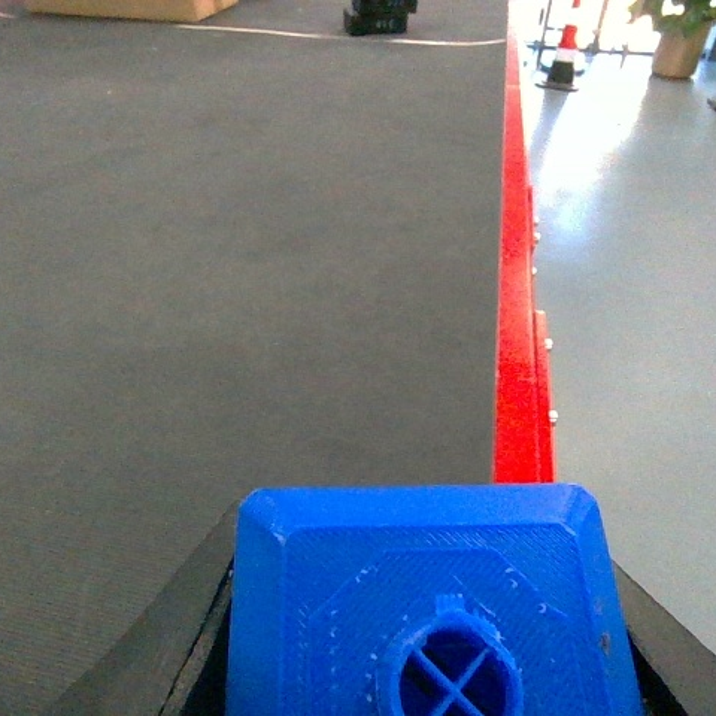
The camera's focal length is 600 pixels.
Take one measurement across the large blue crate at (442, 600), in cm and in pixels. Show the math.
True size: about 4.8 cm
Edge pixels: (233, 600), (618, 600)
Apparent size = 618 - 233 = 385 px
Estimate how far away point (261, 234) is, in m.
0.624
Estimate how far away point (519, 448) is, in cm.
39.7
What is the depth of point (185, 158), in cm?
77.8
